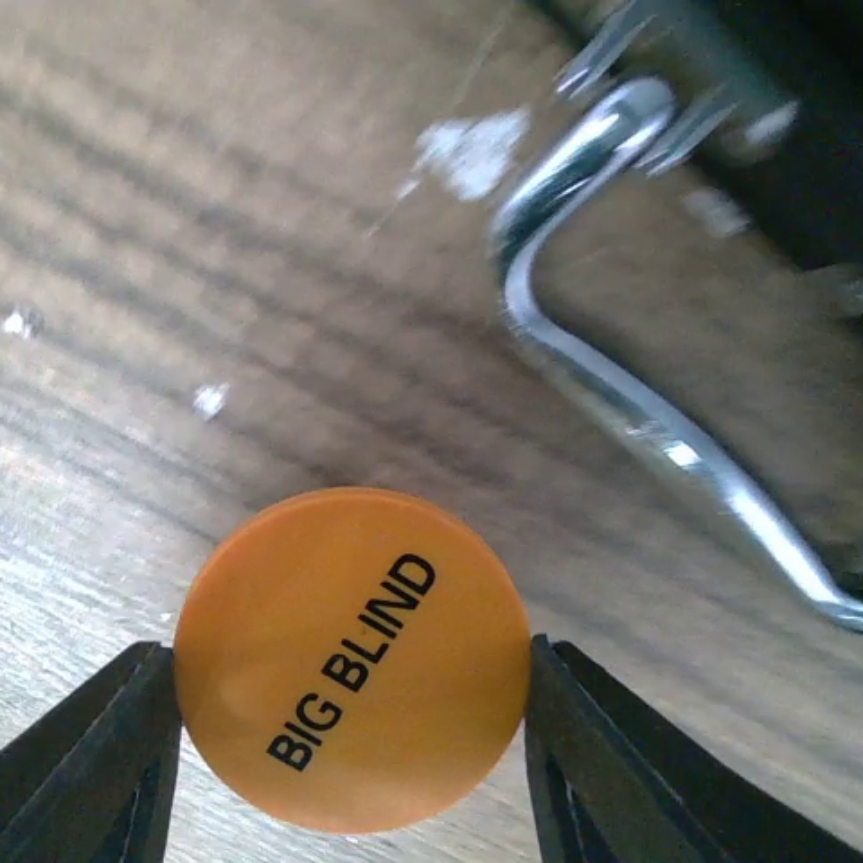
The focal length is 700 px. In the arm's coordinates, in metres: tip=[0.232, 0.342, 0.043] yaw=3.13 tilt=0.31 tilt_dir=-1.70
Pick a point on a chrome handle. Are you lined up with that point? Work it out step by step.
Chrome handle: at (617, 133)
Going straight down, the gripper lands at: (351, 684)
Offset right in the image ≈ 0.034 m
Offset up in the image ≈ 0.073 m
Image right, in the arm's axes = (cos(yaw), sin(yaw)) = (cos(3.13), sin(3.13)) = (-1.000, 0.012)
Image up, in the arm's axes = (-sin(yaw), cos(yaw)) = (-0.012, -1.000)
Move = offset right · image right + offset up · image up = 0.034 · (-1.000, 0.012) + 0.073 · (-0.012, -1.000) = (-0.035, -0.073) m
Goal = tip + move = (0.232, 0.342) + (-0.035, -0.073) = (0.197, 0.269) m
Distance to move = √((-0.035)² + (-0.073)²) = 0.081 m
Lined up (within 0.02 m)? 0.081 ≥ 0.02, so no
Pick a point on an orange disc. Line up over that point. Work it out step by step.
Orange disc: at (353, 642)
Going straight down, the gripper lands at: (351, 684)
Offset right in the image ≈ 0.000 m
Offset up in the image ≈ 0.009 m
Image right, in the arm's axes = (cos(yaw), sin(yaw)) = (cos(3.13), sin(3.13)) = (-1.000, 0.012)
Image up, in the arm's axes = (-sin(yaw), cos(yaw)) = (-0.012, -1.000)
Move = offset right · image right + offset up · image up = 0.000 · (-1.000, 0.012) + 0.009 · (-0.012, -1.000) = (0.000, -0.009) m
Goal = tip + move = (0.232, 0.342) + (0.000, -0.009) = (0.232, 0.333) m
Distance to move = √(0.000² + (-0.009)²) = 0.009 m
Lined up before the move (within 0.02 m)? 0.009 < 0.02, so yes
